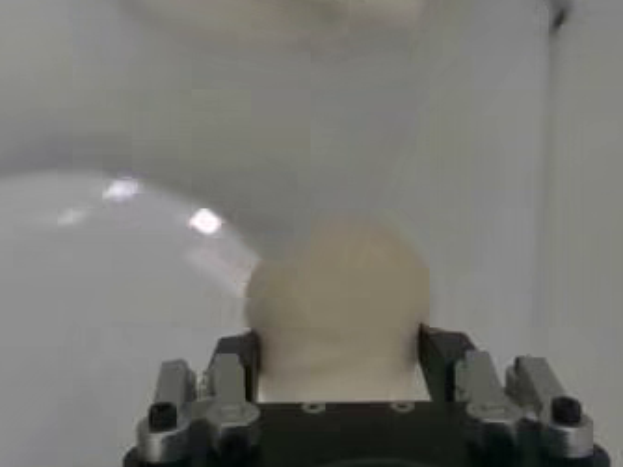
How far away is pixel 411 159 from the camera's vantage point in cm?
48.8

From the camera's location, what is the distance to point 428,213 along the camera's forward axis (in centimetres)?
49.3

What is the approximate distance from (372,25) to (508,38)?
138 millimetres

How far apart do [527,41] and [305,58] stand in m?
0.222

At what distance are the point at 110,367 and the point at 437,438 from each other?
282 millimetres

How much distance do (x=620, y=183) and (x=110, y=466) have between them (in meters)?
0.491

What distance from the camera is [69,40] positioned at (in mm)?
385

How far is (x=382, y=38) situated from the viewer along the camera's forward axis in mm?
480

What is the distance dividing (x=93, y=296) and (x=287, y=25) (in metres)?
0.223

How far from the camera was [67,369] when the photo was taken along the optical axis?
1.232 feet

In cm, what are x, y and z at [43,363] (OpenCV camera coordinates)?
(-16.0, 7.8, 37.0)

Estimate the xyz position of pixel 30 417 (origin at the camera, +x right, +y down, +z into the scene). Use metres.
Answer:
(-0.166, 0.109, 0.367)

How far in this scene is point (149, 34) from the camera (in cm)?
40.6

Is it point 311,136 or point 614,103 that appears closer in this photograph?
point 311,136

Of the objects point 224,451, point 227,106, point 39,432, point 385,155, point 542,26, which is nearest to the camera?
point 224,451

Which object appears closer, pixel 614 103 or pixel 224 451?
pixel 224 451

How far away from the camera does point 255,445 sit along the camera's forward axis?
15.2cm

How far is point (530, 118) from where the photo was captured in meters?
0.541

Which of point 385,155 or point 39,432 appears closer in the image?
point 39,432

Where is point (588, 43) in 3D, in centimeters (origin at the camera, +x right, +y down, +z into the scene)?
(25.9, -17.7, 56.1)

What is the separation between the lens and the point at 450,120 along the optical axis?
0.504 metres

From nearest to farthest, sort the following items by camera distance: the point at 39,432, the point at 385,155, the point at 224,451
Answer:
the point at 224,451
the point at 39,432
the point at 385,155

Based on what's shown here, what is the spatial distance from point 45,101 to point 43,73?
0.018 m
